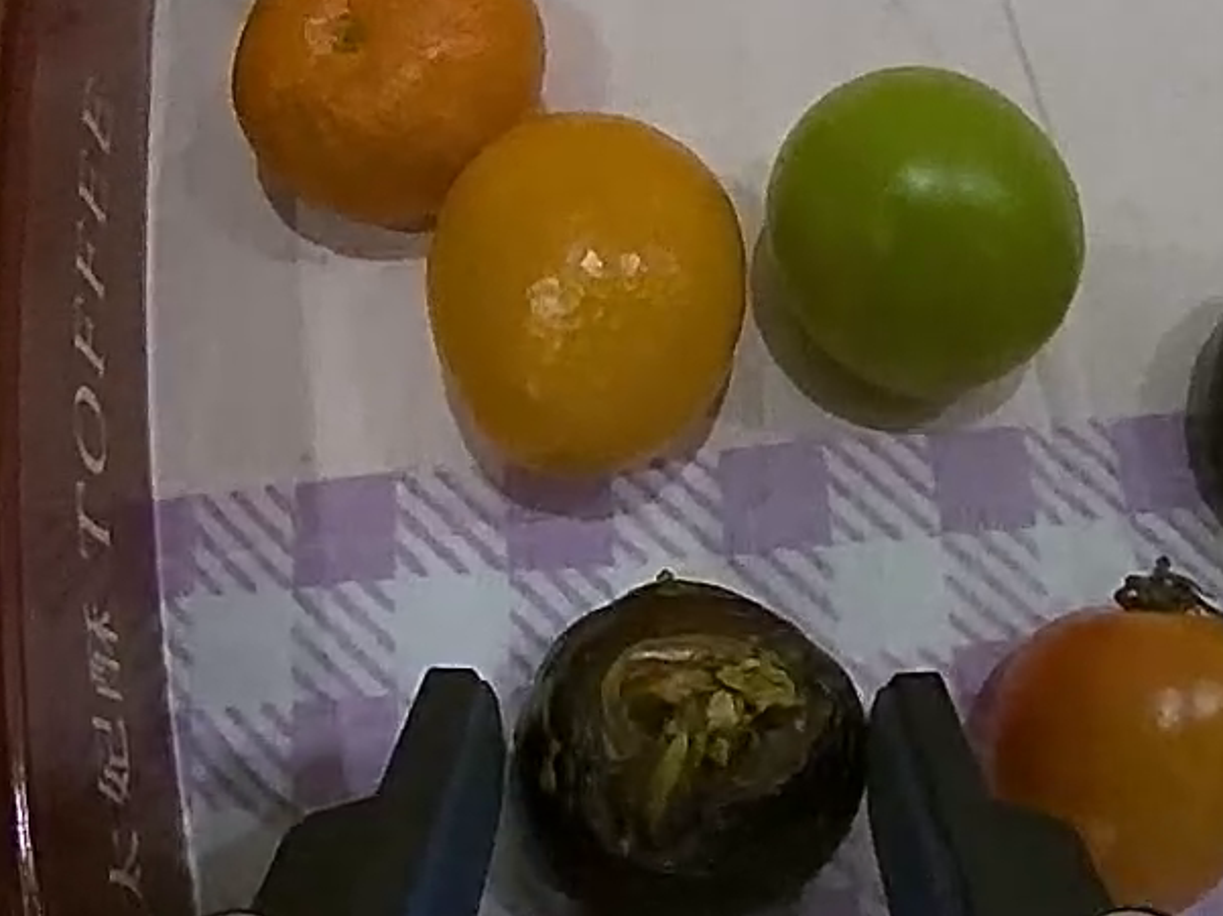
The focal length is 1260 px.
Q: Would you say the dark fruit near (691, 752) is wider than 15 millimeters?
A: yes
